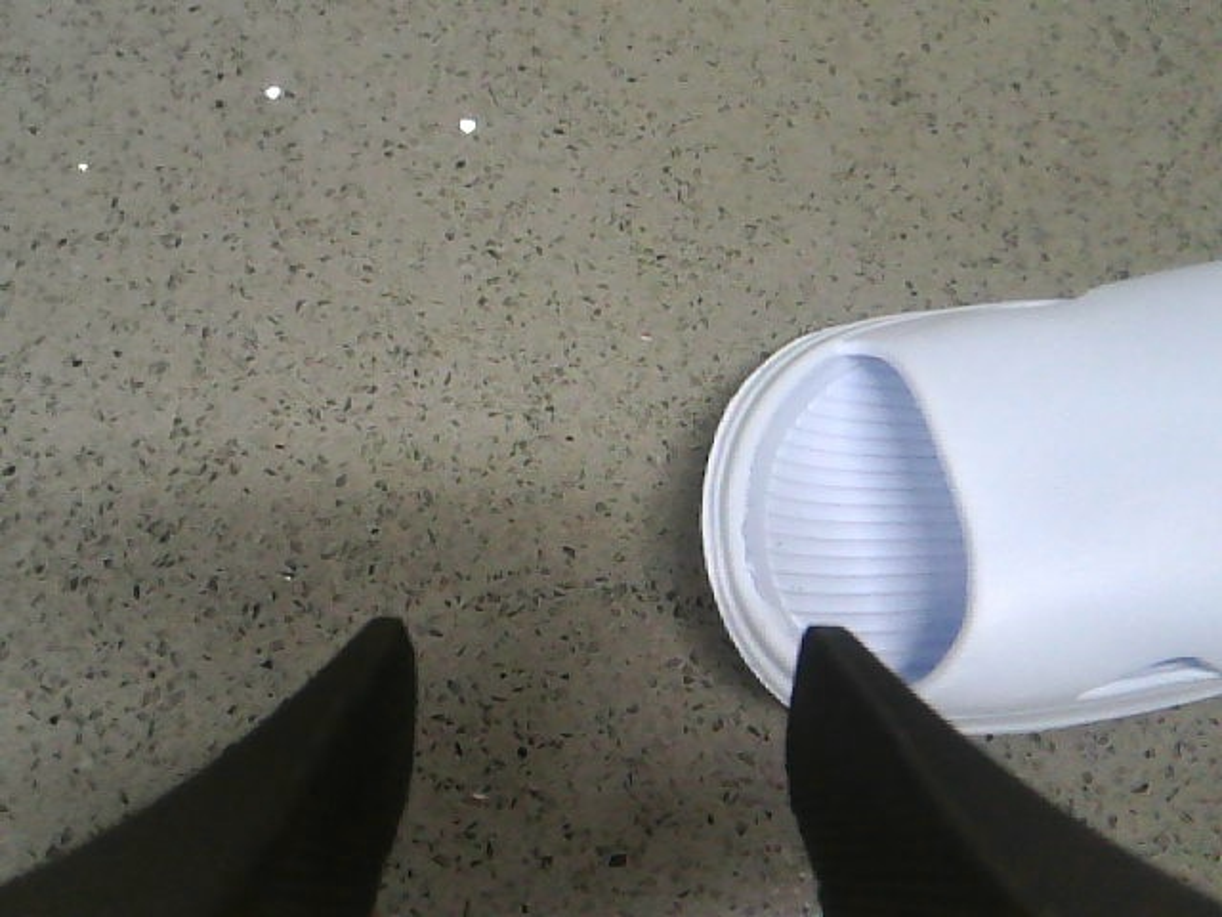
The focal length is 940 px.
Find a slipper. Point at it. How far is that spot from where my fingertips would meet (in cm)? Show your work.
Where the fingertips would meet: at (608, 688), depth ≈ 11.6 cm
Slipper: at (978, 488), depth ≈ 19.0 cm
Forward = object depth − fingertip depth = 19.0 − 11.6 = 7.4 cm
Right of the fingertips ≈ 7.4 cm
Down from the fingertips ≈ -1.9 cm
Total distance = √(forward² + right² + down²) = √(7.4² + 7.4² + (-1.9)²) = 10.6 cm
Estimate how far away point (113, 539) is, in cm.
21.1
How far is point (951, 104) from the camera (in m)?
0.281
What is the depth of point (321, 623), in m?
0.209
